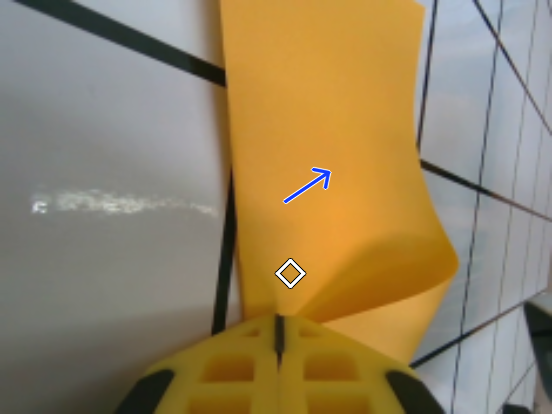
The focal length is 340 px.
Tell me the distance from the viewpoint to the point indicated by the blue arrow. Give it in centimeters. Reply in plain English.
About 10.5 cm.
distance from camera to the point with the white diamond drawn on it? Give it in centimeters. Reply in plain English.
9.8 cm.
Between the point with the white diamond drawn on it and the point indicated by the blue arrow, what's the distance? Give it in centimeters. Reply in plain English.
Estimated: 3.3 cm.
